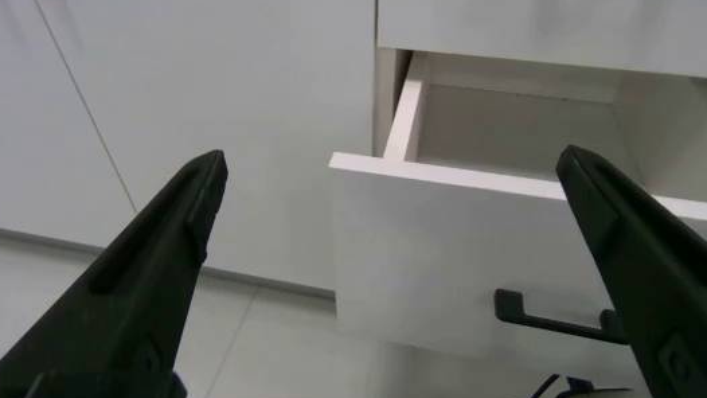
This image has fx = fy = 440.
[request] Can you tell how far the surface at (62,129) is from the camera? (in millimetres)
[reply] 602 millimetres
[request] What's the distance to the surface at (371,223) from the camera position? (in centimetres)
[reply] 31.9 centimetres
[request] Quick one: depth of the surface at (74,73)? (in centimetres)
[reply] 53.3 centimetres
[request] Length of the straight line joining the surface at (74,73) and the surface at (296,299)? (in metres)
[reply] 0.493 metres
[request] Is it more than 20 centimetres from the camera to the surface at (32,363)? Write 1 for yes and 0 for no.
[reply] 0
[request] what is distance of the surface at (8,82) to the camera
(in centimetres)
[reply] 56.7 centimetres
